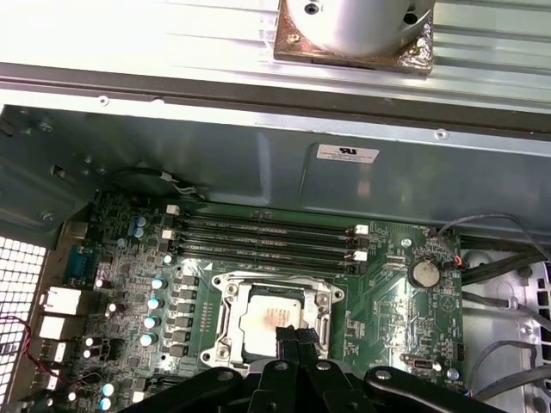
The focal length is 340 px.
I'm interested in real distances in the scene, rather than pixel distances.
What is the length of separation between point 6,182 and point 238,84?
5.14 inches

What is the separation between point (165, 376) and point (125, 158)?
0.516ft

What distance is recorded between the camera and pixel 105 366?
0.250 metres

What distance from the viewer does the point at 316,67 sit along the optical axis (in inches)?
13.45

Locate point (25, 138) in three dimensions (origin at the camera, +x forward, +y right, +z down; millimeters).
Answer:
(170, -126, -37)

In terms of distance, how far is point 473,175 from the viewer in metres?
0.181

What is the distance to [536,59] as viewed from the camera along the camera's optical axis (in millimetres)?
341

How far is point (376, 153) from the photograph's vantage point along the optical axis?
0.170 meters

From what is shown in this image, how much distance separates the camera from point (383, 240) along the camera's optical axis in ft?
0.901

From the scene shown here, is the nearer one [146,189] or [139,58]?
[146,189]

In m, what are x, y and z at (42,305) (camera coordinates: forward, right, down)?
(0.232, -0.161, 0.065)

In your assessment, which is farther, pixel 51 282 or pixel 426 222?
pixel 426 222

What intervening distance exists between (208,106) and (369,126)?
6.6 centimetres

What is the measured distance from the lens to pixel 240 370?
248 mm

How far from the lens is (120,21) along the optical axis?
35.9 cm

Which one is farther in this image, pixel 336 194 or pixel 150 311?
pixel 150 311

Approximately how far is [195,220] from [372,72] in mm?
228
